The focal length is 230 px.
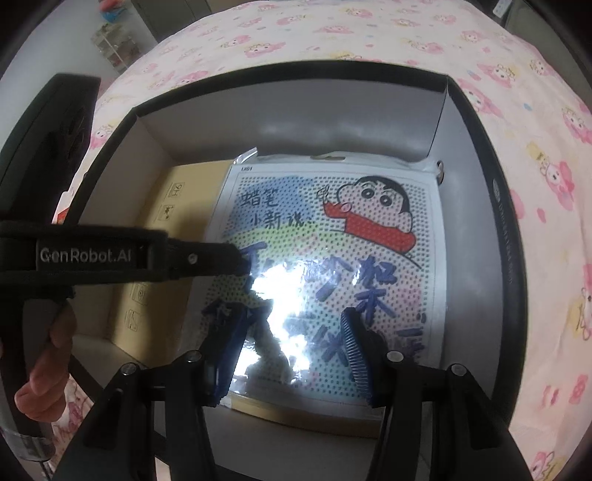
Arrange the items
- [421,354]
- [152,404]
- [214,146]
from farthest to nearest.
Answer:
[214,146]
[421,354]
[152,404]

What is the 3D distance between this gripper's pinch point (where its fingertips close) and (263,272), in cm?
3.3

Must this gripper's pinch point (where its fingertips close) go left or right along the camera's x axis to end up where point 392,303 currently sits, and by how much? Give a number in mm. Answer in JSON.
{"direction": "right", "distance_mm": 54}

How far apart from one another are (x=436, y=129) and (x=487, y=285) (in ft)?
0.436

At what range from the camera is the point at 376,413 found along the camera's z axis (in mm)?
100

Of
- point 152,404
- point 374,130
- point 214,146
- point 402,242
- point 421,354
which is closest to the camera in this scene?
point 152,404

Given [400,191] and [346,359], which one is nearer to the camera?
[346,359]

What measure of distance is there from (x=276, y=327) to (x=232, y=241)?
0.066 metres

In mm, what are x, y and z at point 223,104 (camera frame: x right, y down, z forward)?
(-60, -128, 159)

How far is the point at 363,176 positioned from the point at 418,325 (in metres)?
0.104

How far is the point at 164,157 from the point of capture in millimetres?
228

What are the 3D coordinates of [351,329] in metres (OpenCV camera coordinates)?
(0.026, 0.035, 0.097)

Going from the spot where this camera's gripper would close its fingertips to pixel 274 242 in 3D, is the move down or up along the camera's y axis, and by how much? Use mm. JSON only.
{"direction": "up", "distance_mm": 43}

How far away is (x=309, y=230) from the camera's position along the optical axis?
0.142 m

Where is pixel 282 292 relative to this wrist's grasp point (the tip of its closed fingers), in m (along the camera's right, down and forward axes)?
(-0.008, -0.013, 0.004)

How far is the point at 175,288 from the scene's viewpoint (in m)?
0.162

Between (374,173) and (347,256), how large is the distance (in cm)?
6.7

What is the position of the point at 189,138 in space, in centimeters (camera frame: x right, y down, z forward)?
(-10.9, -12.1, 20.2)

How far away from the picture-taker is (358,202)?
0.459ft

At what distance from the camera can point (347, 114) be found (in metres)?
0.151

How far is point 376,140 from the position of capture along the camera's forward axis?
167 mm

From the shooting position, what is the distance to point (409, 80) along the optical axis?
10.6cm

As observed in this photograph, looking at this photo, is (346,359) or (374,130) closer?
(346,359)

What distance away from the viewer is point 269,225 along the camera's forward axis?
151mm

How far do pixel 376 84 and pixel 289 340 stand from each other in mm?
177

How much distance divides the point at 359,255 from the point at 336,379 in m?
0.072
